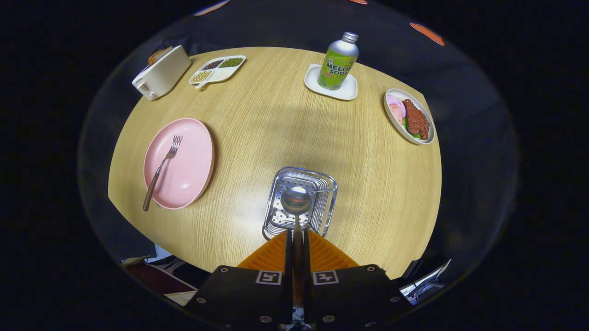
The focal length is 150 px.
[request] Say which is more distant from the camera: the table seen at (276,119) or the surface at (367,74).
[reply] The surface at (367,74).
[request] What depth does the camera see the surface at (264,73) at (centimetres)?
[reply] Approx. 30.8 cm.
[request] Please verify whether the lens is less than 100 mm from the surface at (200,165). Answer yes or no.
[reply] No.
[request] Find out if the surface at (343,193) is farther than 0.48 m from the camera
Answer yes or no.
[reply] No.
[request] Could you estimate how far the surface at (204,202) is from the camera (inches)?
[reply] Approx. 9.4 in.
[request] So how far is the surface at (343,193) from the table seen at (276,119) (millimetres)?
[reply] Approx. 210 mm.
